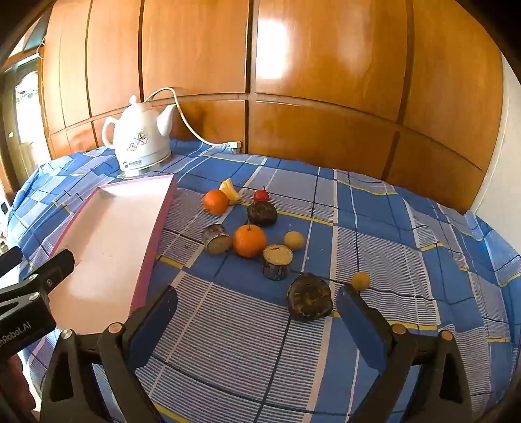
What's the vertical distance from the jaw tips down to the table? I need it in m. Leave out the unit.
0.079
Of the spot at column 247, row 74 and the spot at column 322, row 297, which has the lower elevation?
spot at column 322, row 297
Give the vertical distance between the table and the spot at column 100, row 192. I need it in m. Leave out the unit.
0.017
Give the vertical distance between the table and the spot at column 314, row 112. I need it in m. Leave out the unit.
0.131
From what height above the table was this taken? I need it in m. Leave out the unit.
0.192
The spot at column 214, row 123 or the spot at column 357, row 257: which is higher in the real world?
spot at column 214, row 123
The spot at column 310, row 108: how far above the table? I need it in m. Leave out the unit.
0.139
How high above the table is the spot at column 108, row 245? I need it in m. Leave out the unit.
0.000
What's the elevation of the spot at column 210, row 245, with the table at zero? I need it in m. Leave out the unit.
0.020
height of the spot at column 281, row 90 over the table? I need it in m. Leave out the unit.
0.176
